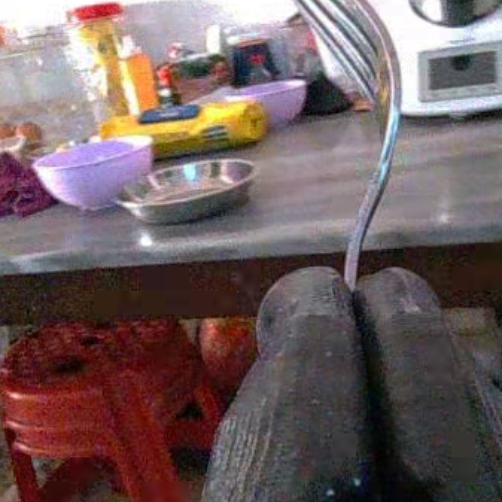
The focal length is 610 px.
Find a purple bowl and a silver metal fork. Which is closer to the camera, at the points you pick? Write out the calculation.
Purple bowl: at (84, 176), depth: about 67.3 cm
Silver metal fork: at (346, 21), depth: about 11.5 cm
Comparison: 11.5 < 67.3
Answer: silver metal fork
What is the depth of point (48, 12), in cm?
120.9
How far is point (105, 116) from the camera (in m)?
1.17
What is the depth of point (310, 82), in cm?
104.1
